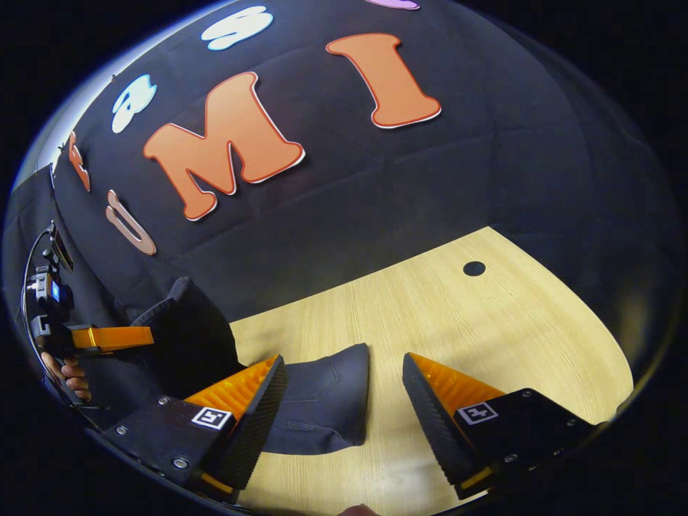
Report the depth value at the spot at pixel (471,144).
About 43.3cm
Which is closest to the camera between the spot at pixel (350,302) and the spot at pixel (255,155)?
The spot at pixel (255,155)
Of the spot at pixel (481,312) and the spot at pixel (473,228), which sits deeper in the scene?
The spot at pixel (473,228)
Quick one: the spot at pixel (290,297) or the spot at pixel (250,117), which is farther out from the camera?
The spot at pixel (290,297)
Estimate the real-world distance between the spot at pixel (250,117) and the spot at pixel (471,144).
About 50.5cm
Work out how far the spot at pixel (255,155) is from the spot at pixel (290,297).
About 47.5cm
